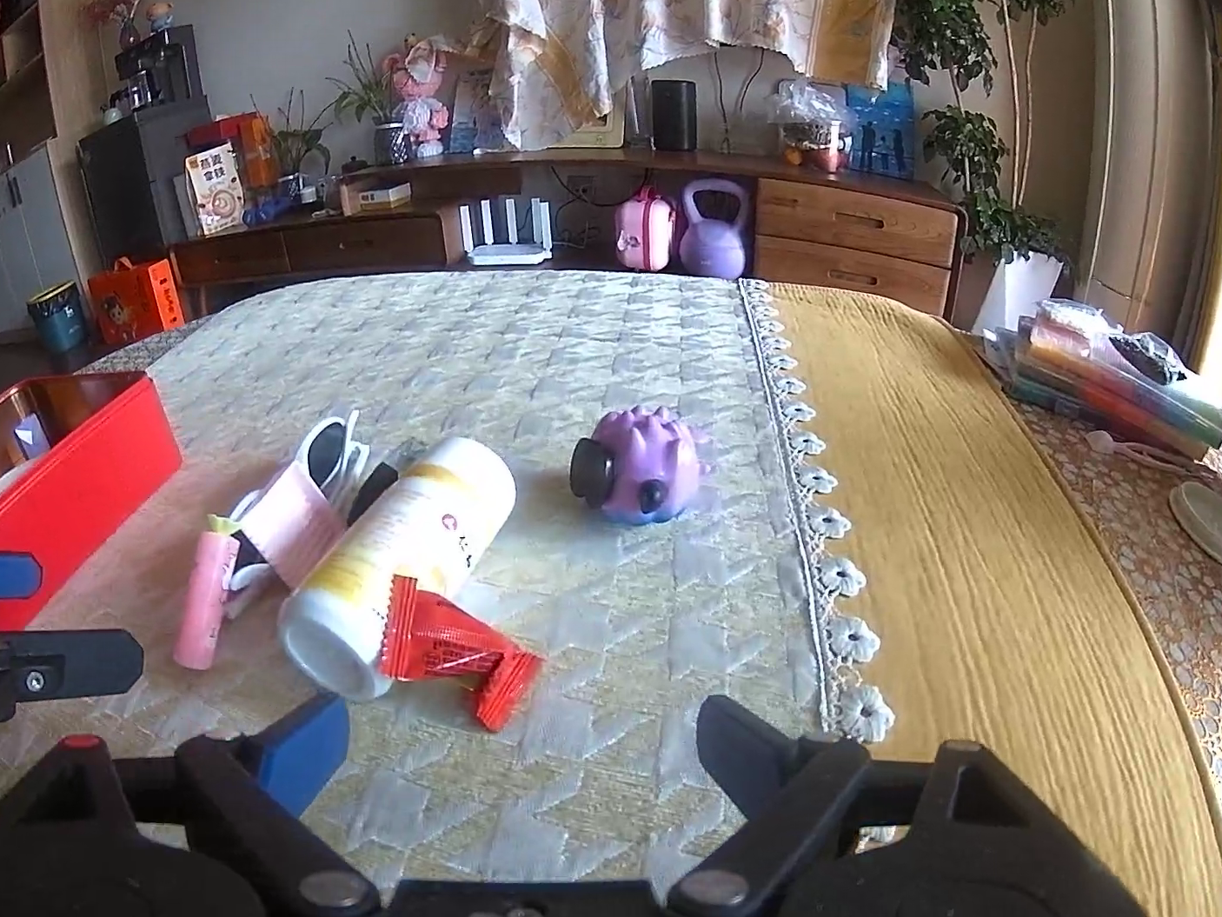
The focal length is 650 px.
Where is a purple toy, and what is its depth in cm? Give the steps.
Location: (638, 470)
Endpoints: (591, 435), (693, 496)
Size in the image = √((693 − 591)² + (496 − 435)²) = 119 px
Physical size ≈ 5.0 cm
Depth = focal length × physical size / size in the image = 650 × 5.0 / 119 = 27.3 cm
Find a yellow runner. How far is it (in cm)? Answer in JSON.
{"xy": [1015, 642], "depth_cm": 20.6}
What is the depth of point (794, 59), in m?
1.159
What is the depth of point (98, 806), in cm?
6.3
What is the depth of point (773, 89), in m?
1.354
